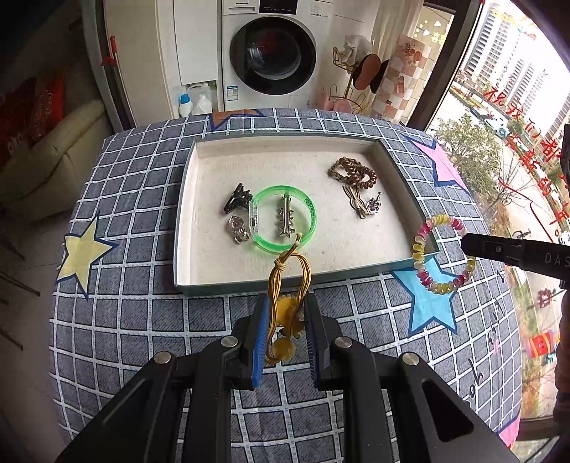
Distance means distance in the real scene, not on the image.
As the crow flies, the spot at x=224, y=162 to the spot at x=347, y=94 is 52.3 in.
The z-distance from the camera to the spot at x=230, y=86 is 41.3 in.
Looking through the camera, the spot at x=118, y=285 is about 7.7 in away.
